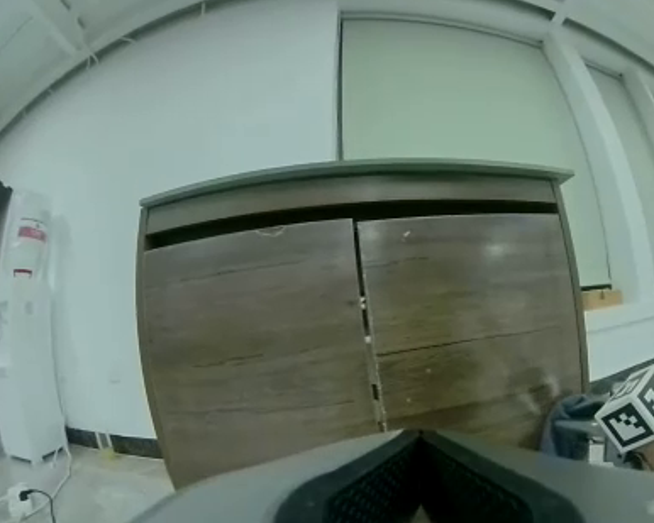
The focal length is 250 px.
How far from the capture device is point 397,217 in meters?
0.386

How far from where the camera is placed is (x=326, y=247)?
38.9 cm

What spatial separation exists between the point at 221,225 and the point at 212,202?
0.045m

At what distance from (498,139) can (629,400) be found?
1.439m

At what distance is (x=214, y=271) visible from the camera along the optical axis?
1.336ft

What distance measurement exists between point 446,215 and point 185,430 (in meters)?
0.542

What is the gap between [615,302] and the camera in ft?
2.376

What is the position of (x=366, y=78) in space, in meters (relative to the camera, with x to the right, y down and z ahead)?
(0.160, -1.056, 1.353)

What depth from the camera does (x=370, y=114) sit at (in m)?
1.293

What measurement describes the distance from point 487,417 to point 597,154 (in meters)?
1.723

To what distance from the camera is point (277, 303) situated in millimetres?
381

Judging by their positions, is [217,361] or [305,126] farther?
[305,126]

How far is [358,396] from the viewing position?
1.097ft

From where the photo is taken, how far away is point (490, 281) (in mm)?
333

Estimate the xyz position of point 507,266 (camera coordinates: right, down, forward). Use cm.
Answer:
(27.7, -0.1, 33.3)

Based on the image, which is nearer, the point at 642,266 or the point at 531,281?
the point at 531,281

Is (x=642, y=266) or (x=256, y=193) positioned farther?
(x=642, y=266)

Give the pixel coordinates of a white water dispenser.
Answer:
[24, 337]
